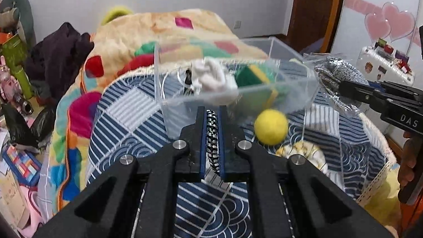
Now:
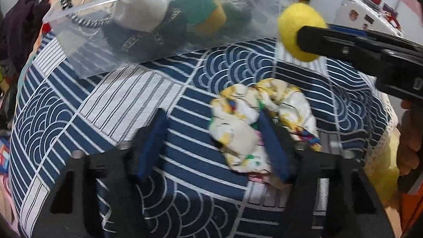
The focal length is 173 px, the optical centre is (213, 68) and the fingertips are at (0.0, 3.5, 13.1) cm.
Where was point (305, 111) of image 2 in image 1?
[322, 161]
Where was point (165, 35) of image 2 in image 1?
[235, 111]
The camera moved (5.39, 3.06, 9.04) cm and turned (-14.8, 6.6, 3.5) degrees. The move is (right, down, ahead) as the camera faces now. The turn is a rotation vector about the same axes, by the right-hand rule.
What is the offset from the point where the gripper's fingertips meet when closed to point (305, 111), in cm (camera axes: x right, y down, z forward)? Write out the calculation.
Same point in image 1: (322, 161)
Lens distortion: too large to triangulate
Depth ≈ 11.3 cm
Right of the camera ≈ 6.9 cm
Down from the camera ≈ 3.3 cm
From the fingertips = (right, down, depth) − fingertips = (6.9, 3.3, 11.3) − (0.0, 3.5, 13.1) = (6.9, -0.2, -1.8) cm
Is that point where the fingertips would close? no
